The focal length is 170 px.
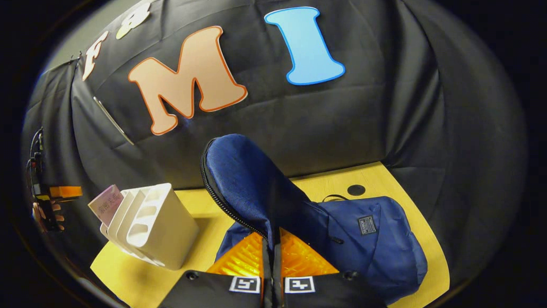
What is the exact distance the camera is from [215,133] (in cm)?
50.7

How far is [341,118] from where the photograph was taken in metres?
0.440

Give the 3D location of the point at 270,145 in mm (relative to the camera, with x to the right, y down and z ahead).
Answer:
(-8, -28, 512)

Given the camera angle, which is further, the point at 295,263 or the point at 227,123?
the point at 227,123

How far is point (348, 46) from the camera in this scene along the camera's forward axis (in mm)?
330

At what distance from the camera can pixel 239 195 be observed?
119mm

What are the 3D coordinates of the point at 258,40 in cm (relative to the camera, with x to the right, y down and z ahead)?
(-4.0, -34.2, 35.3)

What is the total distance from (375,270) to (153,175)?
2.913 ft

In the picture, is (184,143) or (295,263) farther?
(184,143)

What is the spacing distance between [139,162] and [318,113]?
2.636 ft

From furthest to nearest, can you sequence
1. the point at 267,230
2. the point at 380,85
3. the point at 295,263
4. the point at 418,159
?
the point at 418,159, the point at 380,85, the point at 267,230, the point at 295,263

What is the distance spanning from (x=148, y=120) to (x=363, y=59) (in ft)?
2.409

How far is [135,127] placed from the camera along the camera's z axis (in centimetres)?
52.0

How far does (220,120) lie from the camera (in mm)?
480

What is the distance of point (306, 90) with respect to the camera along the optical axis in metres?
0.410

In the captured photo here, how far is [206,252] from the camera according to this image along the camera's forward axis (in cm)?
37.4

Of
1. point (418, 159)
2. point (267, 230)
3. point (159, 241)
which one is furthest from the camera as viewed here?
point (418, 159)

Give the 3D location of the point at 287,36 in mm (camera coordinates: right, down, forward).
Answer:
(34, -346, 342)

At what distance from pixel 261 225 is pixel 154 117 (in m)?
0.593

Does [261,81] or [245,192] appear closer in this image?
[245,192]

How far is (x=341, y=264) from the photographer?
0.709 feet

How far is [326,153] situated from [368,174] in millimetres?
164

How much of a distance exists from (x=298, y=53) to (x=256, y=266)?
470 mm
